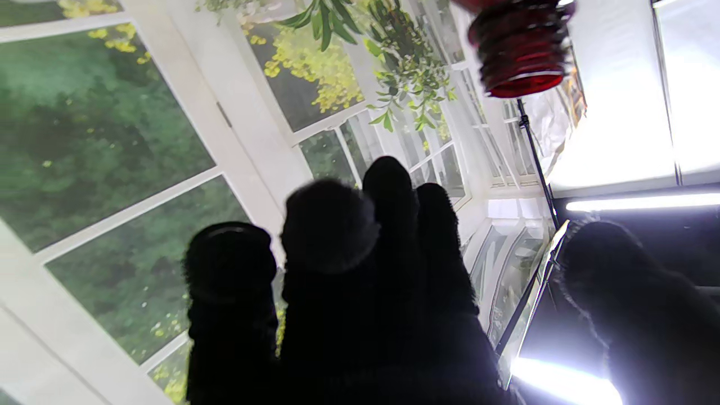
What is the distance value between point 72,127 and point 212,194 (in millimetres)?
161

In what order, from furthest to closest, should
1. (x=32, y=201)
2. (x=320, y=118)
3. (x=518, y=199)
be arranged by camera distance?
(x=518, y=199) → (x=320, y=118) → (x=32, y=201)

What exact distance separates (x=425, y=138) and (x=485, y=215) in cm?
39.6

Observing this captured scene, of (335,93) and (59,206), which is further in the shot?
(335,93)

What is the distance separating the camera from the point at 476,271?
960 millimetres

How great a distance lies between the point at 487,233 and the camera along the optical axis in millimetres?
1027

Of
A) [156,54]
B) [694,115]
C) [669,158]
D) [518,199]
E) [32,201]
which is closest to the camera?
[32,201]

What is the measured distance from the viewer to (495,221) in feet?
3.502

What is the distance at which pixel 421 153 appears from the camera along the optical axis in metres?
0.784

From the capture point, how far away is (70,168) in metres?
0.329

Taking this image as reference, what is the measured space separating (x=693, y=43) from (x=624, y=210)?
163.8cm

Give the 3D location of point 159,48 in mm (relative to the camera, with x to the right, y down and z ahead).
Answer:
(-267, -195, 390)

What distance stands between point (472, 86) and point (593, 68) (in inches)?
127.38

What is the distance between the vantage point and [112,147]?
35.4cm

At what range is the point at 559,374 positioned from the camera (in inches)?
52.41

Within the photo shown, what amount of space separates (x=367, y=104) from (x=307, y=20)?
0.627ft

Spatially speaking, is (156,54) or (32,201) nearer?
(32,201)

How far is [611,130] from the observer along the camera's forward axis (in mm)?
3482

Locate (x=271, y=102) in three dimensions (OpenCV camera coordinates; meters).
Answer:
(-0.156, -0.158, 0.498)

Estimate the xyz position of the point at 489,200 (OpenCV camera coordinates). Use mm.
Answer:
(414, 1, 1049)

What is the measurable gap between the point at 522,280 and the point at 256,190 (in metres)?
1.088

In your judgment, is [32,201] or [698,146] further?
[698,146]

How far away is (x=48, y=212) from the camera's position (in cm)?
31.5
